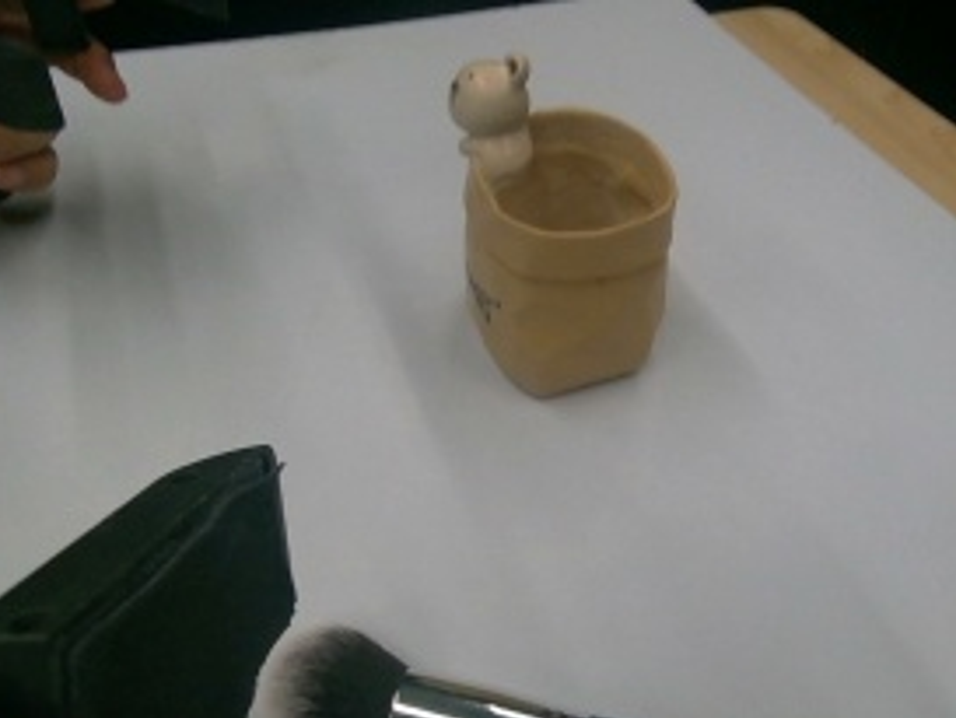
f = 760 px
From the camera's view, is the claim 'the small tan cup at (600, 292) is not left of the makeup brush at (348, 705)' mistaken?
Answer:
no
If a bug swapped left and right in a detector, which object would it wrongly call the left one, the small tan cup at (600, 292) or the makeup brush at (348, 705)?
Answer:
the small tan cup
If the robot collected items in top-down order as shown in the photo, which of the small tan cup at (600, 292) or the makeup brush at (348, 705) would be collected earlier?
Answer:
the small tan cup
